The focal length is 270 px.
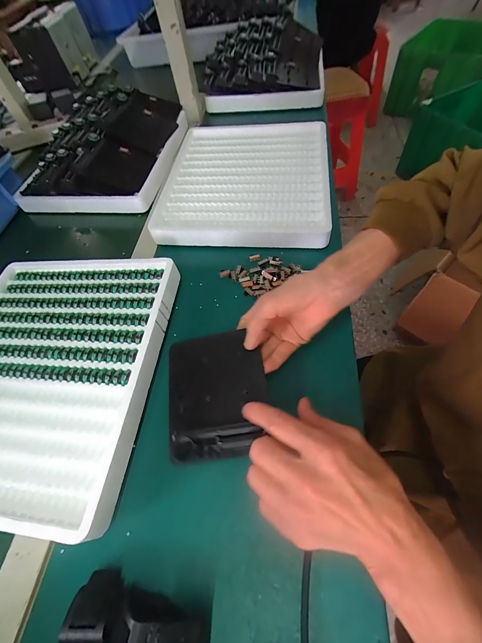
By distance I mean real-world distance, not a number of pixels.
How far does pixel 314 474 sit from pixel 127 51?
54.68 inches

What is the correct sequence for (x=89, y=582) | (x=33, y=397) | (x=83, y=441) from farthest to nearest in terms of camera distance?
1. (x=33, y=397)
2. (x=83, y=441)
3. (x=89, y=582)

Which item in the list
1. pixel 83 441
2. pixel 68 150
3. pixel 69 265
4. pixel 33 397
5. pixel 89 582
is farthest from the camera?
pixel 68 150

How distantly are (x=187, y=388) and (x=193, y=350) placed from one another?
0.045m

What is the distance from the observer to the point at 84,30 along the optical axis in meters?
0.984

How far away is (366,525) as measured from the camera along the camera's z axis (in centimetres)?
18.0

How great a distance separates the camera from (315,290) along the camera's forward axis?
26.9 cm

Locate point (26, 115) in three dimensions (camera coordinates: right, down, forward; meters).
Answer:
(-0.551, -0.529, 0.690)

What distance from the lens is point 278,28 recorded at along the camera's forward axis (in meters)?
0.756

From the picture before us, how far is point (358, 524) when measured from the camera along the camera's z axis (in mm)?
181

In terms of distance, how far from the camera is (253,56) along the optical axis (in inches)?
27.19

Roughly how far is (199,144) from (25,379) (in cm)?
54.0

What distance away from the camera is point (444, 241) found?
0.981 ft

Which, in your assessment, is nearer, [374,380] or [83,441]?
[83,441]

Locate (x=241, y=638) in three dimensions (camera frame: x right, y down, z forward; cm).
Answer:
(0.0, 25.0, 21.3)

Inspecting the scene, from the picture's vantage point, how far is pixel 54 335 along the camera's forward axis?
0.352m

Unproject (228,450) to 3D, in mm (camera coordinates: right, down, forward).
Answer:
(-12, 124, 258)

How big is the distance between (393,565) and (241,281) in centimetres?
32.3

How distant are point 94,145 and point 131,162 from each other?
0.229 feet

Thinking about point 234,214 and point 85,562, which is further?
point 234,214

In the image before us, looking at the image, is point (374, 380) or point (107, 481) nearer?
point (107, 481)

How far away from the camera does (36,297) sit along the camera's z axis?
39.7 centimetres

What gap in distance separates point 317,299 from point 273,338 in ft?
0.240
